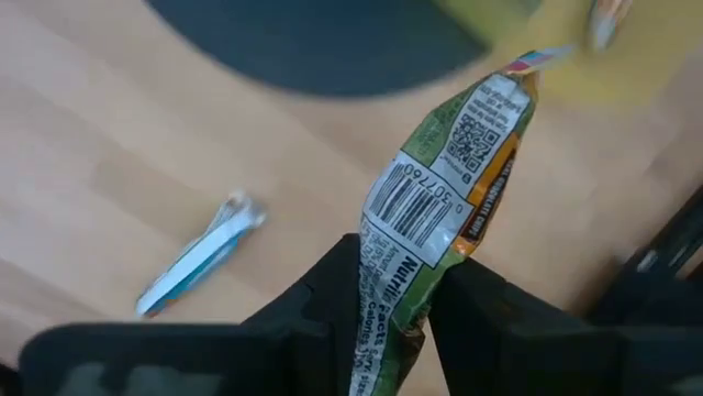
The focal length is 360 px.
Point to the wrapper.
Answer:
(401, 276)

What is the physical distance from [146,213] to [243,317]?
0.124 metres

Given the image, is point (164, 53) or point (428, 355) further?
point (428, 355)

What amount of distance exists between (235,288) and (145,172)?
0.126 m

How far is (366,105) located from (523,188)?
0.156m

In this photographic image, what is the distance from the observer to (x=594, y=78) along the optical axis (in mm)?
289

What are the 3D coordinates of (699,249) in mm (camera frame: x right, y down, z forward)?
(311, 48, 312)

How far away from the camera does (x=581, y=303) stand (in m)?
0.329

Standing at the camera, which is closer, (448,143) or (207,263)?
(448,143)

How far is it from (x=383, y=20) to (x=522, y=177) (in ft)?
0.582

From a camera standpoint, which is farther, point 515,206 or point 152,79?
point 515,206

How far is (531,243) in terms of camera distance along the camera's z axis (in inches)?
12.52

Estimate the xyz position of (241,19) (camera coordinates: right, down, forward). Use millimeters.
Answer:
(-87, -139, 277)

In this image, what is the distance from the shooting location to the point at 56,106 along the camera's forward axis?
11.24 inches

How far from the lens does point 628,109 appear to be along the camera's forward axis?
0.983 feet

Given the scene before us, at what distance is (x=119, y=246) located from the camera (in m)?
0.307

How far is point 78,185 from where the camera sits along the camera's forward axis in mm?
297

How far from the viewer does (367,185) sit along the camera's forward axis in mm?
306
